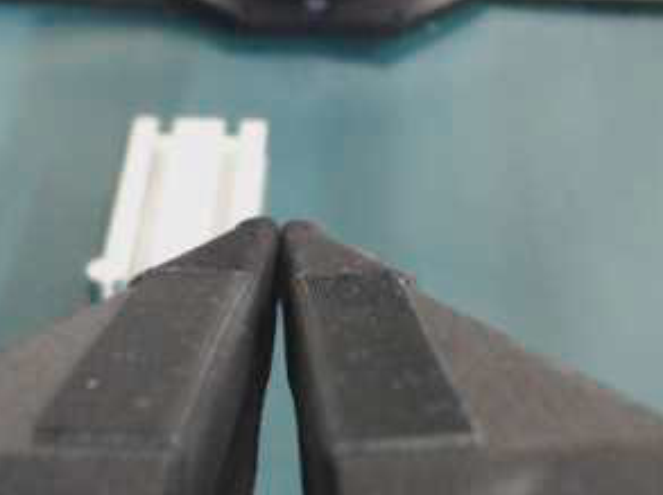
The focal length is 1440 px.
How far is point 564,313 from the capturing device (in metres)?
0.549

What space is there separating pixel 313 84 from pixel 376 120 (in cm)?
4.8

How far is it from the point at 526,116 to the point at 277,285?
1.780 feet

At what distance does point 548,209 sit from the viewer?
2.012 ft

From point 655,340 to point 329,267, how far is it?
1.356 feet

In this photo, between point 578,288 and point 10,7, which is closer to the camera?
point 578,288

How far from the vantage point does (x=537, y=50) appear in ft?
2.451

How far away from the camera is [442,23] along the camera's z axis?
2.535 ft

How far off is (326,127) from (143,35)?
0.462 feet

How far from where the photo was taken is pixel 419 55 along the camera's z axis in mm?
740

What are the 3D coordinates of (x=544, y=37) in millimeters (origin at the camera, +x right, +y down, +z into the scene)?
(113, -112, 762)

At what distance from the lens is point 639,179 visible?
25.00 inches

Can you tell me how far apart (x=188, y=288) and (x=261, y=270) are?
0.013 m

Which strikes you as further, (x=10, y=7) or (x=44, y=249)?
(x=10, y=7)

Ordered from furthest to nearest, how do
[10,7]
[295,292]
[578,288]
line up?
1. [10,7]
2. [578,288]
3. [295,292]

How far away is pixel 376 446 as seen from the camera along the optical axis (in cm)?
9.6

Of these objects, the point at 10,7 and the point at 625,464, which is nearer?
the point at 625,464

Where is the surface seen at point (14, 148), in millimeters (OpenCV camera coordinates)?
(-144, -45, 651)

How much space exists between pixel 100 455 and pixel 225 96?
0.612 meters

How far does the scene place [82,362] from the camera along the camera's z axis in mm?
113

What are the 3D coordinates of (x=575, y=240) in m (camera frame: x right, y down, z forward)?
(0.100, -0.003, 0.592)

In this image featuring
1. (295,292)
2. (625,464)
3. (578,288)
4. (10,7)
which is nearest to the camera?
(625,464)

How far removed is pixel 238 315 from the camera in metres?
0.128
